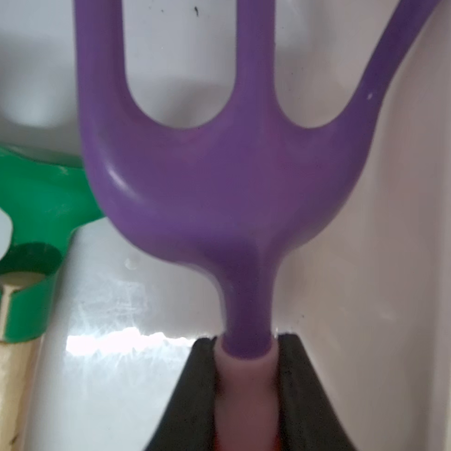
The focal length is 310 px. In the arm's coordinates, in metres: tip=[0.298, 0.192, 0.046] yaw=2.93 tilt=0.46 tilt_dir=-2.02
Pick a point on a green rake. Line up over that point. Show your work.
Green rake: pixel (27, 195)
Where the gripper would land: (245, 361)
Offset right in the picture ≈ -0.068 m
Offset up in the picture ≈ 0.047 m
Picture right, in the arm's axes = (cos(yaw), sin(yaw)) = (cos(2.93), sin(2.93)) = (-0.978, 0.210)
Picture up, in the arm's axes = (-sin(yaw), cos(yaw)) = (-0.210, -0.978)
Move = offset right × picture right + offset up × picture up = -0.068 × (-0.978, 0.210) + 0.047 × (-0.210, -0.978) = (0.057, -0.060) m
Target = tip + move = (0.298, 0.192) + (0.057, -0.060) = (0.355, 0.132) m
Distance to move = √(0.057² + (-0.060)²) = 0.083 m
Already lined up (within 0.02 m)? 0.083 ≥ 0.02, so no
